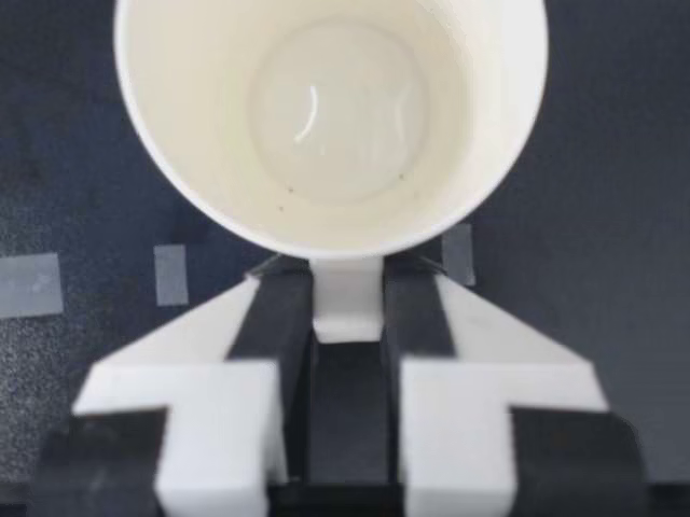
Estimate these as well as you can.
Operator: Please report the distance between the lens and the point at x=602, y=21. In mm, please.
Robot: About 210 millimeters.
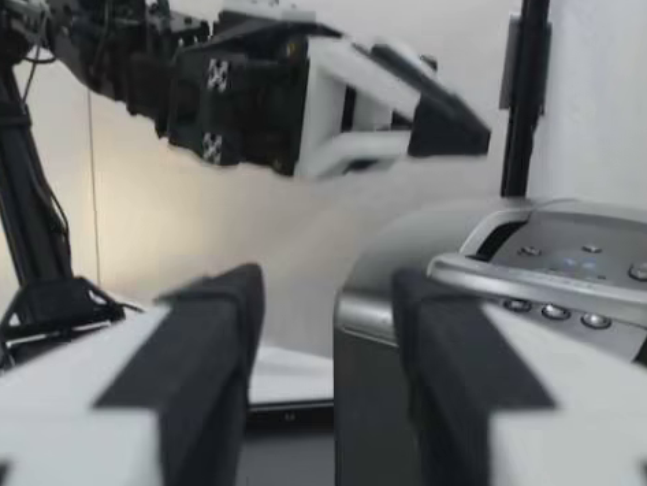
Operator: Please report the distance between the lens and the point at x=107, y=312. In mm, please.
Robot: About 661 millimeters.
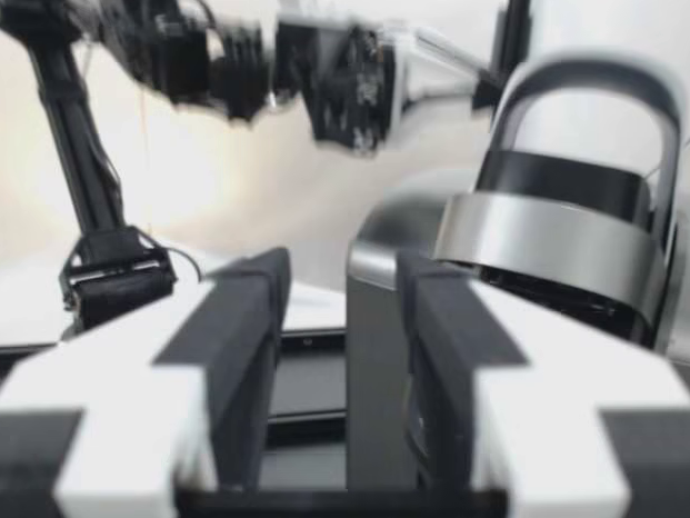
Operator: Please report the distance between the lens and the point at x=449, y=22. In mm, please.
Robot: About 883 millimeters.
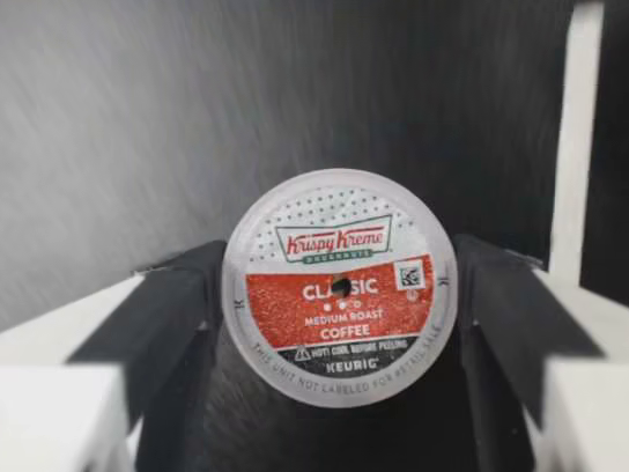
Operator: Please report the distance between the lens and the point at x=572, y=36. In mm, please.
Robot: About 196 millimeters.
